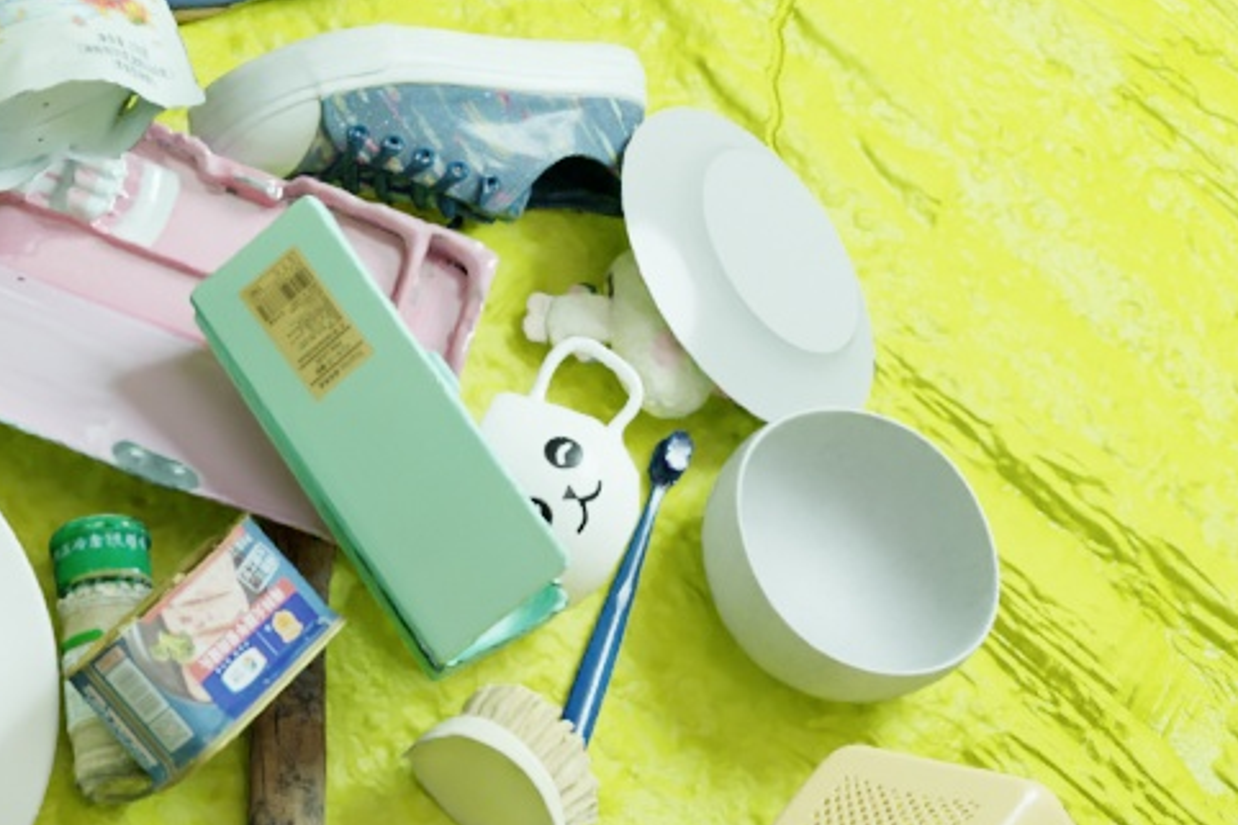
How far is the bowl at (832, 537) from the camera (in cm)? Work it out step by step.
Edge pixels: (702, 556), (998, 556)
Real span parallel to the image plane ≈ 13.2 cm
Span in the image = 998 − 702 = 296 px
Focal length ≈ 2360 px
Depth = focal length × real span ÷ span in the image = 2360 × 13.2 ÷ 296 = 105.2 cm
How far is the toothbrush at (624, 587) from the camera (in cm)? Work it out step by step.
Edge pixels: (681, 431), (573, 732)
Real span parallel to the image plane ≈ 14.0 cm
Span in the image = √((681 − 573)² + (732 − 431)²) = 320 px
Depth = focal length × real span ÷ span in the image = 2360 × 14.0 ÷ 320 = 103.2 cm
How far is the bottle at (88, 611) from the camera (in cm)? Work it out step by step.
Edge pixels: (100, 513), (122, 803)
Real span parallel to the image plane ≈ 11.4 cm
Span in the image = √((122 − 100)² + (803 − 513)²) = 291 px
Depth = focal length × real span ÷ span in the image = 2360 × 11.4 ÷ 291 = 92.5 cm
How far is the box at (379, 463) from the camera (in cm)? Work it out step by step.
Edge pixels: (251, 240), (513, 640)
Real span parallel to the image plane ≈ 18.6 cm
Span in the image = √((513 − 251)² + (640 − 240)²) = 478 px
Depth = focal length × real span ÷ span in the image = 2360 × 18.6 ÷ 478 = 91.8 cm
